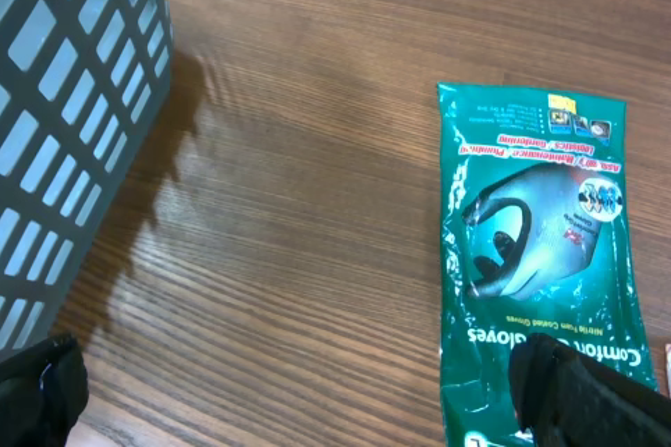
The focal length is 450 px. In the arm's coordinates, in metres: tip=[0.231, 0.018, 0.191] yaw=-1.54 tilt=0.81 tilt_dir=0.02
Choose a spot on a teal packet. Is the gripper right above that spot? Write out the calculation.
Teal packet: at (536, 247)
Where the gripper would land: (298, 362)
Gap right in the picture ≈ 0.156 m
Gap up in the picture ≈ 0.073 m
Picture right, in the arm's axes = (cos(yaw), sin(yaw)) = (cos(-1.54), sin(-1.54)) = (0.031, -1.000)
Picture up, in the arm's axes = (-sin(yaw), cos(yaw)) = (1.000, 0.031)
Move = gap right * picture right + gap up * picture up = 0.156 * (0.031, -1.000) + 0.073 * (1.000, 0.031) = (0.078, -0.154) m
Goal = tip + move = (0.231, 0.018) + (0.078, -0.154) = (0.309, -0.136) m
Length of the move = sqrt(0.078^2 + (-0.154)^2) = 0.173 m
Lined up (within 0.02 m)? 0.173 >= 0.02, so no
